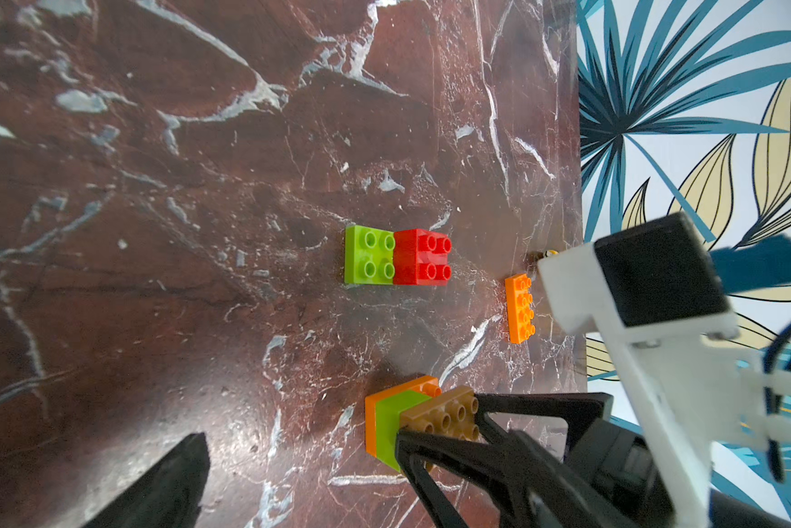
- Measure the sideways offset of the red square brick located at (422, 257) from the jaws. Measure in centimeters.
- 4.2 centimeters to the right
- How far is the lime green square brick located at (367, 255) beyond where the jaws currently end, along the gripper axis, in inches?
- 4.1 inches
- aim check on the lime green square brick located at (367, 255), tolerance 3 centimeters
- Yes
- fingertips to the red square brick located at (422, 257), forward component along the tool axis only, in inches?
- 4.2 inches
